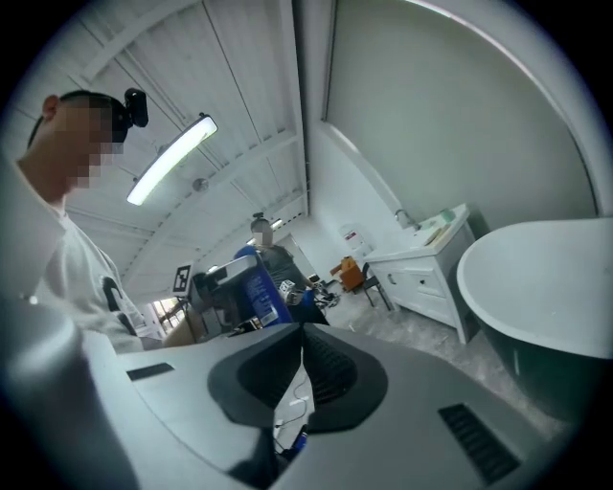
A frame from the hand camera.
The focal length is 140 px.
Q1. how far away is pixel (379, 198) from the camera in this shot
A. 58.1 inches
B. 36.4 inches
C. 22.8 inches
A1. A. 58.1 inches

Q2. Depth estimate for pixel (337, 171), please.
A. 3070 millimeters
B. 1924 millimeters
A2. B. 1924 millimeters

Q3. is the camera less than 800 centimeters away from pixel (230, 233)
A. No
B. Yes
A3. B. Yes

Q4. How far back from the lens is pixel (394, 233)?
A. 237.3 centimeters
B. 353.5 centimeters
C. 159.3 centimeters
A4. C. 159.3 centimeters

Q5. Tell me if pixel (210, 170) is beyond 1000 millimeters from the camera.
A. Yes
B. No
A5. A. Yes

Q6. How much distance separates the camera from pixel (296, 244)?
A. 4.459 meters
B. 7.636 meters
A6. A. 4.459 meters

